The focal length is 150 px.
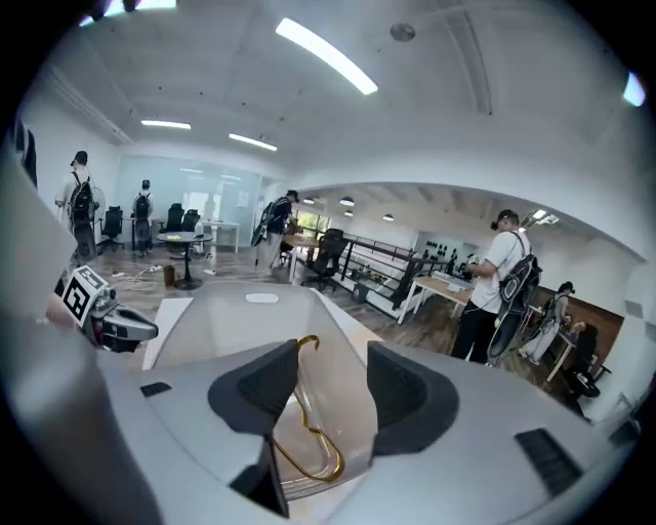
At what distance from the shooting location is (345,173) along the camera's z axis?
12.212ft

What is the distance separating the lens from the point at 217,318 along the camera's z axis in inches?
11.36

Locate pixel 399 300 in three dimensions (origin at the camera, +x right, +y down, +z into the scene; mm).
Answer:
(1180, 619, 2459)

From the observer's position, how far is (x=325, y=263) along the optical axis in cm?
286.9

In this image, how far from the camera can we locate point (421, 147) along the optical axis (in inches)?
88.13

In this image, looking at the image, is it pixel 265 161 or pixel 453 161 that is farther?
pixel 265 161

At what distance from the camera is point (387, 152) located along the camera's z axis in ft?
9.115

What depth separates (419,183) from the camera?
7.883ft

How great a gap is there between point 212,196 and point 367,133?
16.574 feet

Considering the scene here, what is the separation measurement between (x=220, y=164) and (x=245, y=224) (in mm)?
2258

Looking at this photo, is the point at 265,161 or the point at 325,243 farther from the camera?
the point at 265,161

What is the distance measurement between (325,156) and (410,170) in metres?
2.856

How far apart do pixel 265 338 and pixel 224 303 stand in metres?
0.129

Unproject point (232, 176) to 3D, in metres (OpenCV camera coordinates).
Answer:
(-3.368, -3.035, 4.448)

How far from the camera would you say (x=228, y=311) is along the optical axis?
0.992 feet

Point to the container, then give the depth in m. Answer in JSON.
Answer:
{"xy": [235, 309], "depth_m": 0.311}

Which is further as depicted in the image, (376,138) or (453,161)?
(376,138)

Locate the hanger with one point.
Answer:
[309, 338]

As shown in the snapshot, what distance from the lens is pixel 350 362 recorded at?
0.212 meters
